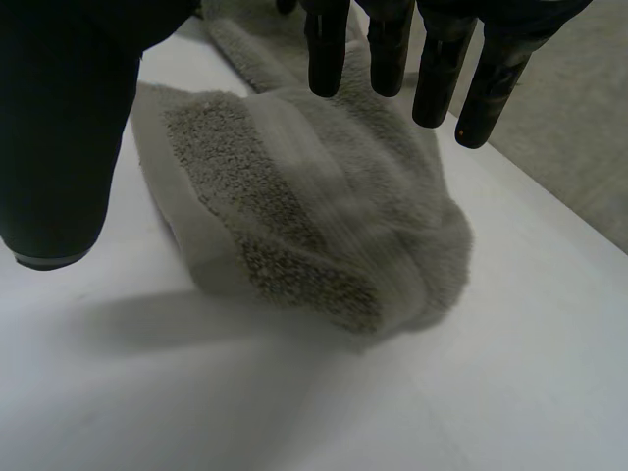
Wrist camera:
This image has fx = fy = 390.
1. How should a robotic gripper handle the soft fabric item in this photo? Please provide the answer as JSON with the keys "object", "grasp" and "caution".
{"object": "grey towel", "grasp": "pinch a raised fold or edge of the fabric between the fingers and lift slowly", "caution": "avoid pressing hard against the surface beneath and avoid snagging the looped pile"}
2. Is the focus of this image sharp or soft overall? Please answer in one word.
Soft
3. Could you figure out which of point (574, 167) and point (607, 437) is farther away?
point (574, 167)
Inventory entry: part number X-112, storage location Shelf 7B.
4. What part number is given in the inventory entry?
The part number is X-112.
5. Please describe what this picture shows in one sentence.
The picture shows a grey towel lying on a white surface, with the dark fingers of a gripper visible at the top and left edges.
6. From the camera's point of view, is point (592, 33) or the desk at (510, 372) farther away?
point (592, 33)
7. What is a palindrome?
A palindrome is a word or phrase that reads the same forwards and backwards.
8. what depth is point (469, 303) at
24.7cm
